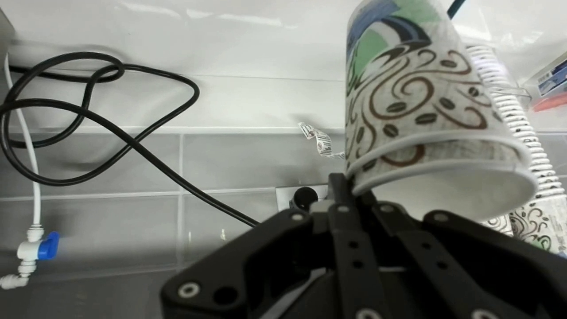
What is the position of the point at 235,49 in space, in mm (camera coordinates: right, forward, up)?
(-79, 511, 175)

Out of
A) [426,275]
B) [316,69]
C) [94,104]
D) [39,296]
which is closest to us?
[426,275]

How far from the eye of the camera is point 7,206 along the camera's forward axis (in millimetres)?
421

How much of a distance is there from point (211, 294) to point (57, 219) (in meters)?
0.446

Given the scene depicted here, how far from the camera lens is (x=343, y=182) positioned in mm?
152

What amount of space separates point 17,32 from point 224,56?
0.898 feet

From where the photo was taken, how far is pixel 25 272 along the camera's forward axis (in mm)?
368

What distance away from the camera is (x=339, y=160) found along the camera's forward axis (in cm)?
57.0

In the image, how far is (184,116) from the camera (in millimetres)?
519

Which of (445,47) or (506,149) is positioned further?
(445,47)

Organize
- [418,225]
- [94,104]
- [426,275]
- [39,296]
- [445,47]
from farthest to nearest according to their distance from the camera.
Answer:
[94,104] > [39,296] > [445,47] > [418,225] > [426,275]

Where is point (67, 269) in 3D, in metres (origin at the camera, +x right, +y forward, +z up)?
(-0.274, 0.409, -0.136)

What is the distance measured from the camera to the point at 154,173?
485mm

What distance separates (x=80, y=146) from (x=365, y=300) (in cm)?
50.9

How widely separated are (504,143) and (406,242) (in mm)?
61

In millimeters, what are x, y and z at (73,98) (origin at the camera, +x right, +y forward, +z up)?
(-319, 488, 95)

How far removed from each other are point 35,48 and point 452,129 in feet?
1.829

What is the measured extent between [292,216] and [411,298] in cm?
4.8

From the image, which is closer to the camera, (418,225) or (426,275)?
(426,275)

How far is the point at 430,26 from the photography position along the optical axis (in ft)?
0.539

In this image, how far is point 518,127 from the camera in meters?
0.503

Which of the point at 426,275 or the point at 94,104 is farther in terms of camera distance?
the point at 94,104

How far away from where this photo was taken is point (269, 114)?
562 millimetres
